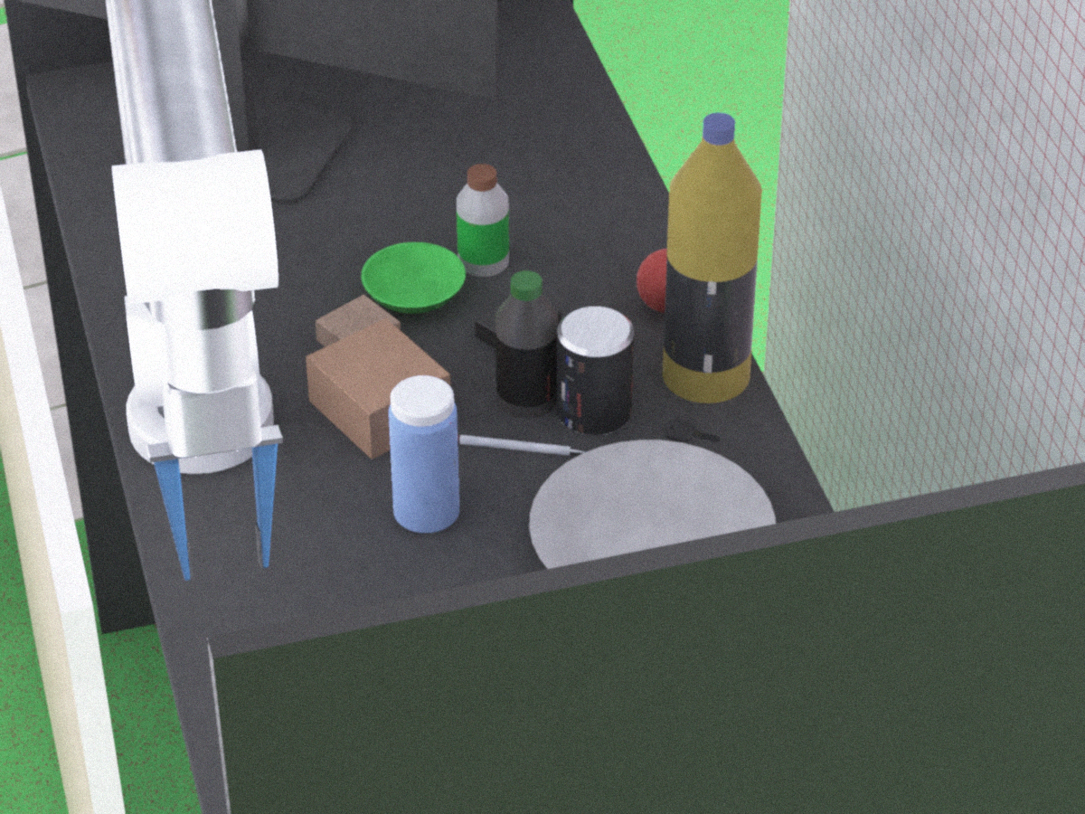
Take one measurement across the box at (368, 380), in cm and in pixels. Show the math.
Actual span ~ 11.0 cm
Edge pixels: (331, 420), (408, 338)
Span in the image = sqrt((408 - 331)**2 + (420 - 338)**2) = 112 px
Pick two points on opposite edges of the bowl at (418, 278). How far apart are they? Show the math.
Actual span ~ 10.6 cm
Edge pixels: (362, 278), (464, 278)
Span in the image = 464 - 362 = 102 px
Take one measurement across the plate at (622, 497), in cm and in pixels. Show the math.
Actual span ~ 21.4 cm
Edge pixels: (529, 516), (747, 473)
Span in the image = sqrt((747 - 529)**2 + (516 - 473)**2) = 222 px
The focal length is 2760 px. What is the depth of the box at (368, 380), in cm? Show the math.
Depth = focal length * actual span / span in the image = 2760 * 11.0 / 112 = 271.1 cm
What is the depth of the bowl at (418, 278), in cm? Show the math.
Depth = focal length * actual span / span in the image = 2760 * 10.6 / 102 = 286.8 cm
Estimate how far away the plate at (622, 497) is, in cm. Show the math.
Depth = focal length * actual span / span in the image = 2760 * 21.4 / 222 = 266.1 cm
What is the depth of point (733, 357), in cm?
271.0
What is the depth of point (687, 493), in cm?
263.6
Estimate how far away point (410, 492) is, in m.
2.564
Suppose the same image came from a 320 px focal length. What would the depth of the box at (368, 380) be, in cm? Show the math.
Depth = focal length * actual span / span in the image = 320 * 11.0 / 112 = 31.4 cm
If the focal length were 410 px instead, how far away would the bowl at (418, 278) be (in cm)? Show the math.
Depth = focal length * actual span / span in the image = 410 * 10.6 / 102 = 42.6 cm
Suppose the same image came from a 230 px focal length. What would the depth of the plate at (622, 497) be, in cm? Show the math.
Depth = focal length * actual span / span in the image = 230 * 21.4 / 222 = 22.2 cm
